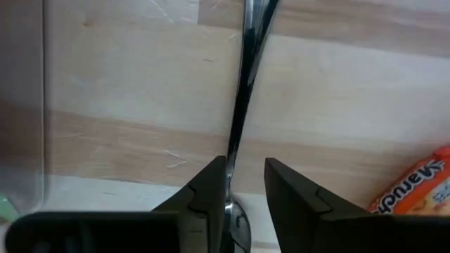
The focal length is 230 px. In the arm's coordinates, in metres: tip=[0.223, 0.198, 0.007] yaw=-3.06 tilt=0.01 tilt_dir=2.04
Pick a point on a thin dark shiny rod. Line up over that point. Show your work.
Thin dark shiny rod: at (242, 98)
Spot straight below the gripper: (243, 147)
Gap right in the image: about -0.002 m
Gap up in the image: about 0.028 m
Image right, in the arm's axes = (cos(yaw), sin(yaw)) = (cos(-3.06), sin(-3.06)) = (-0.997, -0.082)
Image up, in the arm's axes = (-sin(yaw), cos(yaw)) = (0.082, -0.997)
Move = gap right * image right + gap up * image up = -0.002 * (-0.997, -0.082) + 0.028 * (0.082, -0.997) = (0.004, -0.028) m
Goal = tip + move = (0.223, 0.198) + (0.004, -0.028) = (0.227, 0.170) m
Distance to move = sqrt(0.004^2 + (-0.028)^2) = 0.028 m
Lined up already (within 0.02 m)? 0.028 >= 0.02, so no
